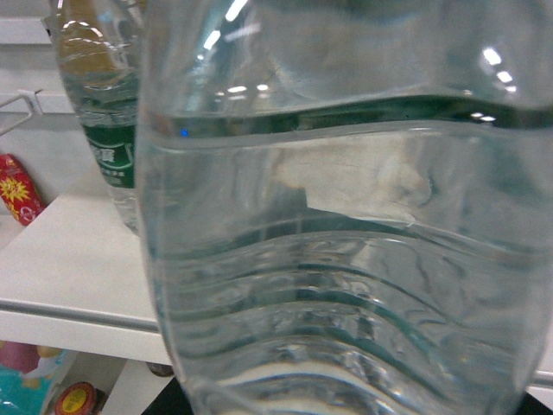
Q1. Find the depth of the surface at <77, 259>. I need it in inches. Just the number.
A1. 12.3

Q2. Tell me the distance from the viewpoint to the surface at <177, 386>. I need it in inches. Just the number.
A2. 2.5

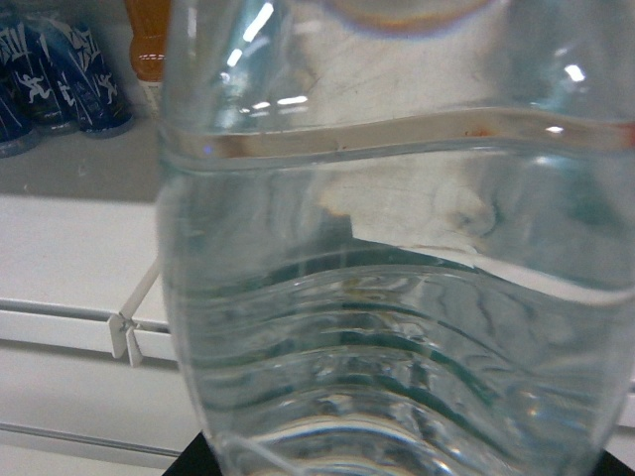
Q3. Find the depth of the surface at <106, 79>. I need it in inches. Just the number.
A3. 19.3

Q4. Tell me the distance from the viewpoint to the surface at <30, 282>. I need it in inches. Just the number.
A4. 12.9

